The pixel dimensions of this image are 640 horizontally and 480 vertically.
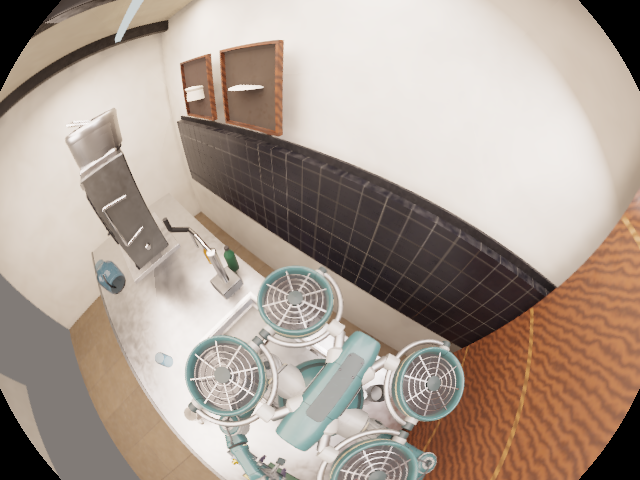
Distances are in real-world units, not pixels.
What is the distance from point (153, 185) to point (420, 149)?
2911mm

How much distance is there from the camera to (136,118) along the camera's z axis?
1451mm

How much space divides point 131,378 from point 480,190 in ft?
10.610

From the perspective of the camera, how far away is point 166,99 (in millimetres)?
1633

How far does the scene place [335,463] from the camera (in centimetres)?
32.5

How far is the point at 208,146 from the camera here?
1.421m

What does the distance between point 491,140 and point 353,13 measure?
724mm

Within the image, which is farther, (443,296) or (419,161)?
(443,296)

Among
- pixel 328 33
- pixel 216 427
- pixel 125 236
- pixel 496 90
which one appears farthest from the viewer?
pixel 125 236

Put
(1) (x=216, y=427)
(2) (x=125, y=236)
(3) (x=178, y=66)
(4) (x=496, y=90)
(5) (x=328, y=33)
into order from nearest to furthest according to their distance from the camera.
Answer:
(4) (x=496, y=90), (5) (x=328, y=33), (1) (x=216, y=427), (2) (x=125, y=236), (3) (x=178, y=66)

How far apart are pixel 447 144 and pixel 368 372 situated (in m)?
0.825

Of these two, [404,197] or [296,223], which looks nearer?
[404,197]

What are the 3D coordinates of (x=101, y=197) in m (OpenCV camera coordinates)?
(-1.269, -0.247, 0.747)

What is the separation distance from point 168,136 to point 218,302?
2.217 meters

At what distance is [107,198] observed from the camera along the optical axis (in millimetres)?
788

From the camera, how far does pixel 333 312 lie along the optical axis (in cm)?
214.7

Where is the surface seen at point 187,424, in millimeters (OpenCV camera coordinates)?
(-696, 969, 655)

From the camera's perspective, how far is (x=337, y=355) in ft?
1.698

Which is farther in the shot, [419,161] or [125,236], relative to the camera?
[125,236]

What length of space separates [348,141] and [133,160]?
248.7cm

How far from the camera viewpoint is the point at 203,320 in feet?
3.549

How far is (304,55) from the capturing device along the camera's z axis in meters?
0.728

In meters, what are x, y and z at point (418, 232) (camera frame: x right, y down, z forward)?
(0.409, -0.031, 0.818)
